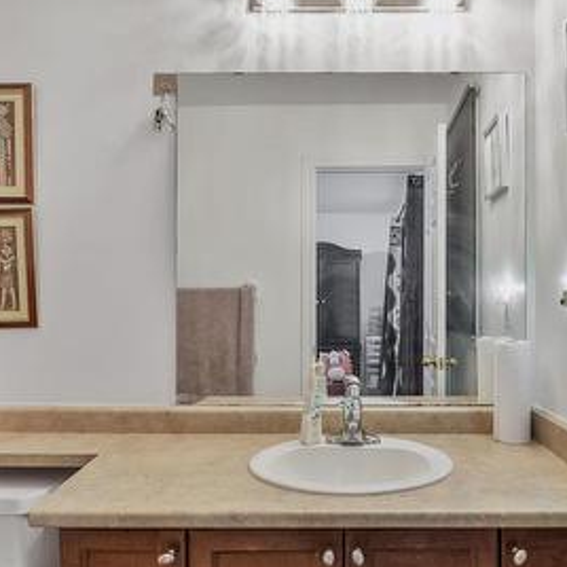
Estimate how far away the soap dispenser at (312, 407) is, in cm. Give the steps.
Edges: (314, 360), (311, 445)
Actual size ~ 21.2 cm
Size in pixels = sqrt((314 - 311)**2 + (445 - 360)**2) = 85 px
Focal length ~ 590 px
Distance from the camera = focal length * actual size / size in pixels = 590 * 21.2 / 85 = 147.2 cm
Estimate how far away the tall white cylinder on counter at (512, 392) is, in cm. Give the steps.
Edges: (514, 339), (511, 444)
Actual size ~ 26.9 cm
Size in pixels = sqrt((514 - 511)**2 + (444 - 339)**2) = 105 px
Distance from the camera = focal length * actual size / size in pixels = 590 * 26.9 / 105 = 151.2 cm
